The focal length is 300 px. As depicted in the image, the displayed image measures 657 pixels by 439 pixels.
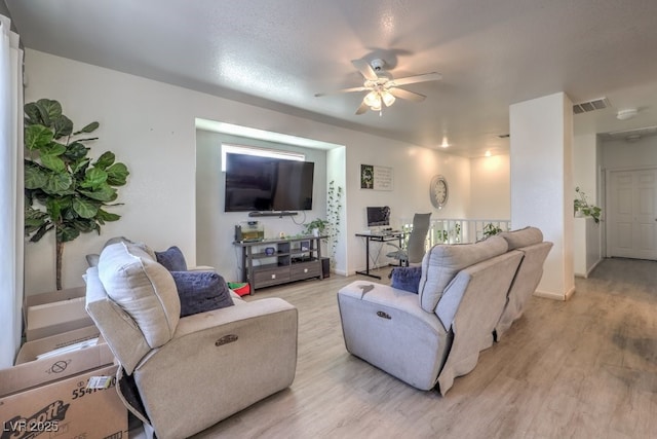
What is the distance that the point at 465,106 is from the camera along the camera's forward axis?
390 centimetres

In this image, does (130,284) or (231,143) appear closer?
(130,284)

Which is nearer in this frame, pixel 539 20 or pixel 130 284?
pixel 130 284

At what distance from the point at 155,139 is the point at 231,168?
1049 mm

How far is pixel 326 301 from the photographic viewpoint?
12.1ft

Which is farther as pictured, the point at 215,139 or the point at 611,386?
the point at 215,139

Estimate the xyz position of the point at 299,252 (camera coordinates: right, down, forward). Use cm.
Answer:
(-46, 51, 460)

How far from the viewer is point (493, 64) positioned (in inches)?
109

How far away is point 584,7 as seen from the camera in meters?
1.98

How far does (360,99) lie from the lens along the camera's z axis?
362 centimetres

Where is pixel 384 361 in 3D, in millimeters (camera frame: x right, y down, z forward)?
(389, 986, 2057)

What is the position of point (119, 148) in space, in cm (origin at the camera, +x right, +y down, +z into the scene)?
(-202, -69, 286)

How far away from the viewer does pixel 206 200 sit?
4.01 m

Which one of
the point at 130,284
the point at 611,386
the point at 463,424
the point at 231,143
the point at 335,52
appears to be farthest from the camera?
the point at 231,143

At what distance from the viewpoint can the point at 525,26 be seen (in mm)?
2174

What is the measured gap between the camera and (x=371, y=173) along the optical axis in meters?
5.46

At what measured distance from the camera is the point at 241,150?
4.22m

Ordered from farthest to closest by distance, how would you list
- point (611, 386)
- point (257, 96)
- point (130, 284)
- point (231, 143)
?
1. point (231, 143)
2. point (257, 96)
3. point (611, 386)
4. point (130, 284)

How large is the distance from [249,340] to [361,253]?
3.84 meters

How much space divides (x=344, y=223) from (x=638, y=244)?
615 centimetres

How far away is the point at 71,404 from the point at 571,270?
498cm

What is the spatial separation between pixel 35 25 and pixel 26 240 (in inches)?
64.7

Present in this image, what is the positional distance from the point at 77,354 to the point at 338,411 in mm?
1471
